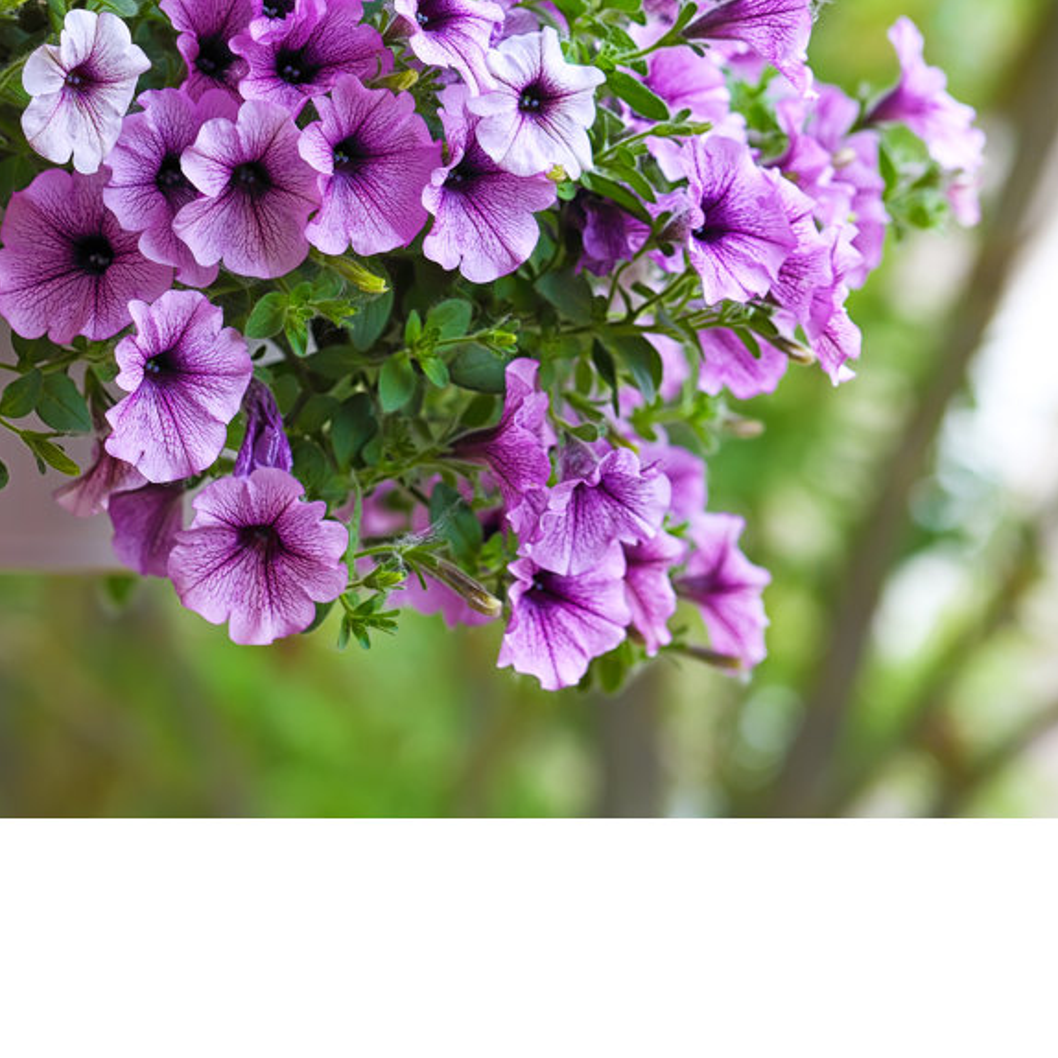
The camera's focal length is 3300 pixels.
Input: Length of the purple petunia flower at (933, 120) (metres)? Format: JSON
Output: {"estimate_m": 0.065}
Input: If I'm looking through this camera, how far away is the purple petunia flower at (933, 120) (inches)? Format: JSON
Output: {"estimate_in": 40.2}
